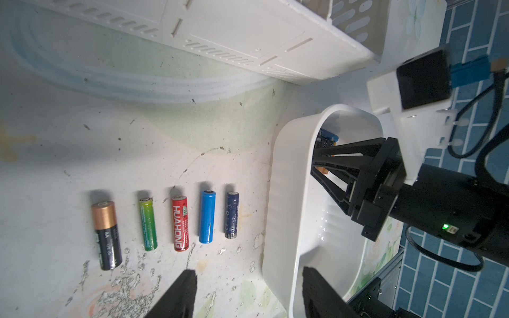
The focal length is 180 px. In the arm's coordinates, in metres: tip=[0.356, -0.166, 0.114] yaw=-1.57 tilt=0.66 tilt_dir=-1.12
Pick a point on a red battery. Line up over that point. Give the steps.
Red battery: pixel (179, 201)
Spot straight below the gripper: (191, 205)
Gap right in the picture ~ -0.013 m
Gap up in the picture ~ 0.010 m
Picture right, in the arm's axes = (cos(yaw), sin(yaw)) = (cos(-1.57), sin(-1.57)) = (0.001, -1.000)
Picture up, in the arm's axes = (-sin(yaw), cos(yaw)) = (1.000, 0.001)
Move = gap right * picture right + gap up * picture up = -0.013 * (0.001, -1.000) + 0.010 * (1.000, 0.001) = (0.010, 0.013) m
Goal = tip + move = (0.356, -0.166) + (0.010, 0.013) = (0.366, -0.153) m
Distance to move = sqrt(0.010**2 + 0.013**2) = 0.016 m
Lined up to begin with (within 0.02 m)? 0.016 < 0.02, so yes
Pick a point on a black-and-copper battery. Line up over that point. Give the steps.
Black-and-copper battery: pixel (103, 209)
Spot straight below the gripper: (191, 205)
Gap right in the picture ~ -0.065 m
Gap up in the picture ~ 0.016 m, ignoring height (the point only appears below the landing spot because of the viewpoint)
Picture right, in the arm's axes = (cos(yaw), sin(yaw)) = (cos(-1.57), sin(-1.57)) = (0.001, -1.000)
Picture up, in the arm's axes = (-sin(yaw), cos(yaw)) = (1.000, 0.001)
Move = gap right * picture right + gap up * picture up = -0.065 * (0.001, -1.000) + 0.016 * (1.000, 0.001) = (0.016, 0.065) m
Goal = tip + move = (0.356, -0.166) + (0.016, 0.065) = (0.372, -0.101) m
Distance to move = sqrt(0.016**2 + 0.065**2) = 0.067 m
Lined up to begin with (within 0.02 m)? 0.067 >= 0.02, so no
